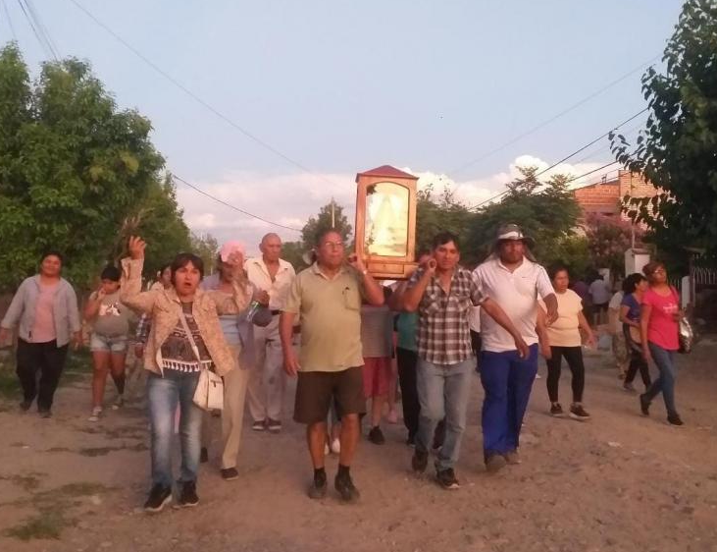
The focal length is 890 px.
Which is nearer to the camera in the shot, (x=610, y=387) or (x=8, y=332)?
(x=8, y=332)

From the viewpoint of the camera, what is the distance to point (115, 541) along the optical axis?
18.0ft

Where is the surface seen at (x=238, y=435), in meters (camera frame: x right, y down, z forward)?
(-0.93, 1.23, 6.85)

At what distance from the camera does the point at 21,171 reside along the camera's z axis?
45.1 feet

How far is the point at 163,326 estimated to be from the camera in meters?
5.93

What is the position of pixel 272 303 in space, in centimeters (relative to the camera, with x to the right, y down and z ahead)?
(-79, 25, 808)

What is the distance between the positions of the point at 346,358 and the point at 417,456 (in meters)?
1.27

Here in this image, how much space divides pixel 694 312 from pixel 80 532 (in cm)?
1702

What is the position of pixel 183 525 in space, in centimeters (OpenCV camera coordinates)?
(-114, 162, 576)

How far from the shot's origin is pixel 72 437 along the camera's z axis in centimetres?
855

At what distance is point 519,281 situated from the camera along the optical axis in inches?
276

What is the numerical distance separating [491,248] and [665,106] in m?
5.34

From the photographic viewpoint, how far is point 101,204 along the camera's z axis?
14.6 m

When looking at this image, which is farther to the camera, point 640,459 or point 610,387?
point 610,387

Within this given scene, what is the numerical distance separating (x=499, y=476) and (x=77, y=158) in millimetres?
10015

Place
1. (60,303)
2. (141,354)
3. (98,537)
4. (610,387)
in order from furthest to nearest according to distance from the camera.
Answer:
(610,387), (60,303), (141,354), (98,537)

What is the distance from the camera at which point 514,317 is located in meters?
6.94

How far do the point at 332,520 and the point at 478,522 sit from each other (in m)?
0.95

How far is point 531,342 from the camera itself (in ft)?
23.1

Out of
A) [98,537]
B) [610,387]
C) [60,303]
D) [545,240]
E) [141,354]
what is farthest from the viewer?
[545,240]

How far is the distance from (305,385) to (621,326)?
26.8 feet

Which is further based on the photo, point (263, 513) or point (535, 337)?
point (535, 337)

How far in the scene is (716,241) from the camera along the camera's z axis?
36.3 feet
